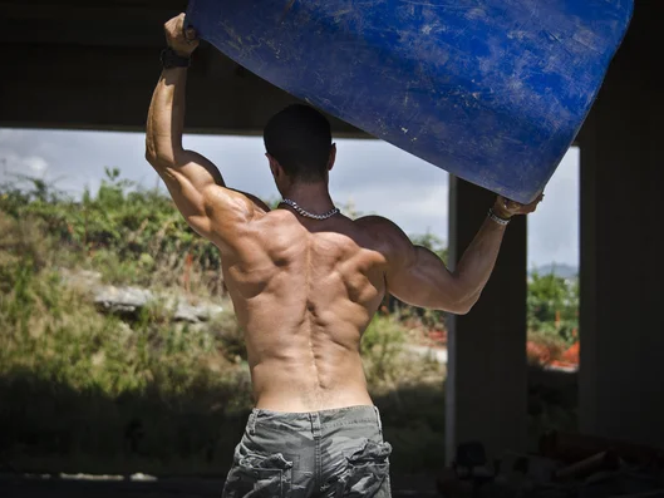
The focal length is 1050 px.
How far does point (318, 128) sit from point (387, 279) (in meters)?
0.51

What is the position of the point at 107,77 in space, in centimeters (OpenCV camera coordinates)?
(-260, -199, 1211)

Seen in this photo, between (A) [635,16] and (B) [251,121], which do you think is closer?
(A) [635,16]

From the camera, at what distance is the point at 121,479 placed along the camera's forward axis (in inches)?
475

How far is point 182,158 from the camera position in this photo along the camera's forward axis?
3075 mm

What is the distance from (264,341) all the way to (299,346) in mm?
105

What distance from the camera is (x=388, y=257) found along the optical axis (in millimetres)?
3169

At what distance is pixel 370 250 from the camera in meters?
3.15

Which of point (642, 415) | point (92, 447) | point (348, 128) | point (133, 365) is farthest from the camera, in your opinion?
point (133, 365)

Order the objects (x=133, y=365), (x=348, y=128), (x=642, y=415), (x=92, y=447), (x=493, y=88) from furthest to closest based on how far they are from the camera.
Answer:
1. (x=133, y=365)
2. (x=92, y=447)
3. (x=348, y=128)
4. (x=642, y=415)
5. (x=493, y=88)

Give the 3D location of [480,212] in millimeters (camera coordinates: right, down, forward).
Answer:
(1658, -408, 11724)

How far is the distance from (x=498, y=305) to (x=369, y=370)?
832cm

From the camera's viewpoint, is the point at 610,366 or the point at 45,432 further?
the point at 45,432

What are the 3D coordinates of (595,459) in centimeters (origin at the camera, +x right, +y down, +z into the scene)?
(203, 162, 806)

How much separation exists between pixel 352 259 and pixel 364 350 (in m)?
17.3

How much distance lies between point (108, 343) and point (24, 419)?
3.30 metres

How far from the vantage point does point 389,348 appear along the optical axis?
2043 centimetres

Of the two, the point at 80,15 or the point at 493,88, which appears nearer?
the point at 493,88

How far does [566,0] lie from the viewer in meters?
3.00

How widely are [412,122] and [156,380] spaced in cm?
1595

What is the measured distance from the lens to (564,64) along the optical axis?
2996 millimetres

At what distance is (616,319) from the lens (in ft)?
29.8

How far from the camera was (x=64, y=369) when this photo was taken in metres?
18.0
